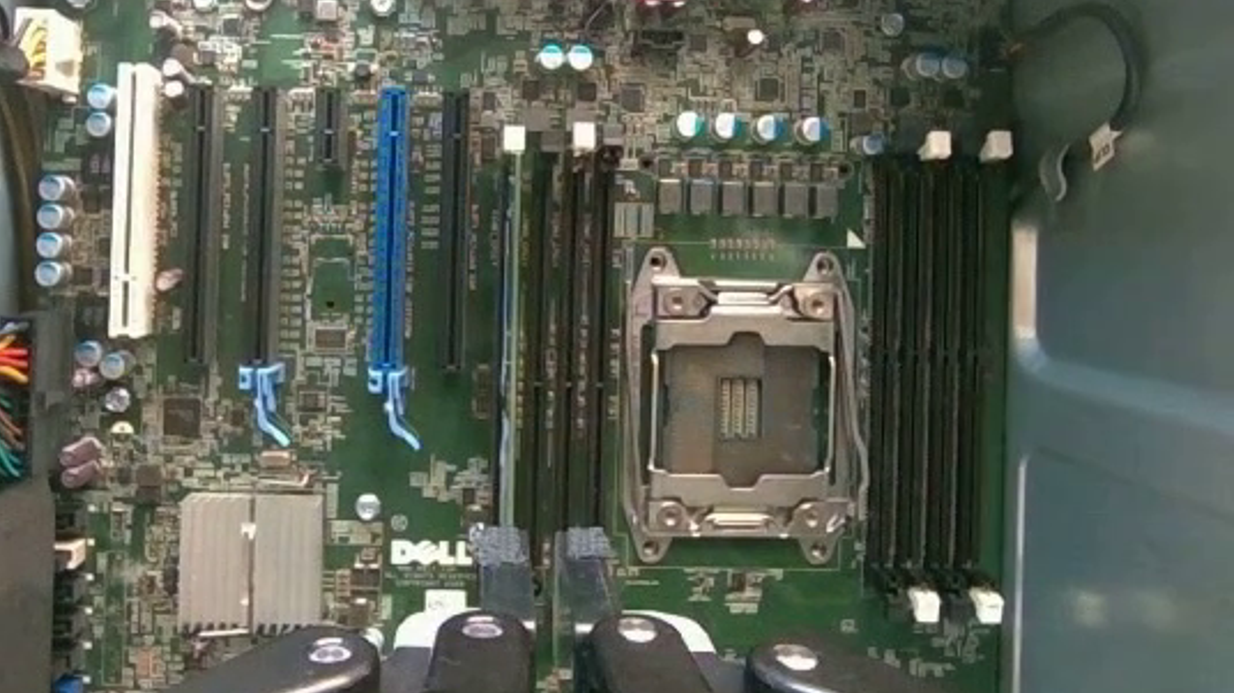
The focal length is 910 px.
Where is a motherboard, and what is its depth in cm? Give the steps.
Position in the image: (438, 254)
Opposite edges: (76, 313), (919, 315)
Span in pixels = √((919 − 76)² + (315 − 313)²) = 843 px
True span ≈ 27.9 cm
Distance = focal length × true span / span in pixels = 910 × 27.9 / 843 = 30.1 cm
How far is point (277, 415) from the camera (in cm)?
30.0
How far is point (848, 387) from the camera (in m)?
0.301
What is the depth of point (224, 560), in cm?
28.9
